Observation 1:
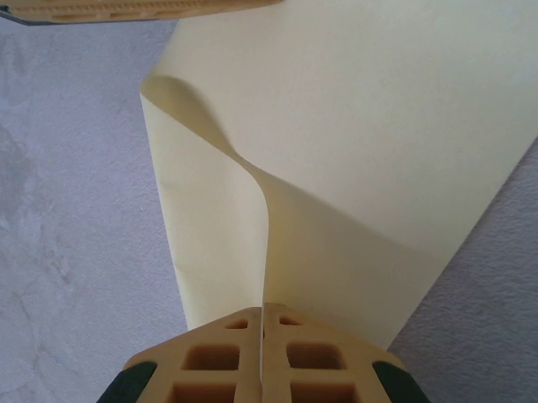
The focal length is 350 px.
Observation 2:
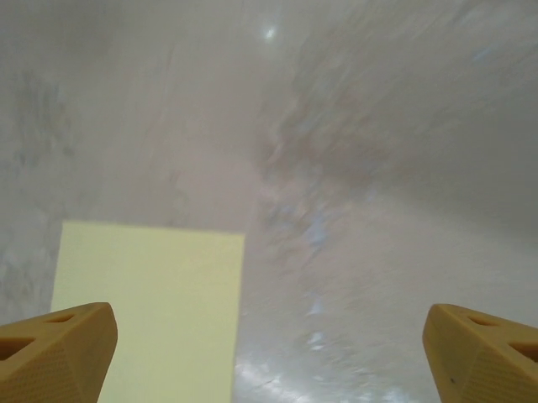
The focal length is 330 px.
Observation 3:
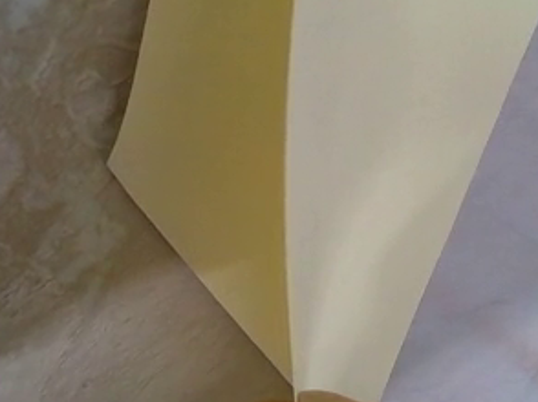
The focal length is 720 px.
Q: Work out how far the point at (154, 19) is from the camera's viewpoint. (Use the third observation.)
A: I'd estimate 8 cm.
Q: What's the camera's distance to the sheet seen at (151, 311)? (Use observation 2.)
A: Estimated at 26 cm.
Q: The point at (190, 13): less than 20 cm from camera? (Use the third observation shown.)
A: Yes
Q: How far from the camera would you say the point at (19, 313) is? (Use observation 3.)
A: Roughly 9 cm from the viewpoint.
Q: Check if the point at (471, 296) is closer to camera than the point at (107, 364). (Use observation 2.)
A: No
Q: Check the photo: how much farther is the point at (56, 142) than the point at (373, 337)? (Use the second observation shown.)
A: Just about 15 cm.
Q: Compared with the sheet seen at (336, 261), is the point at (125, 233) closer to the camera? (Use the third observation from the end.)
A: No
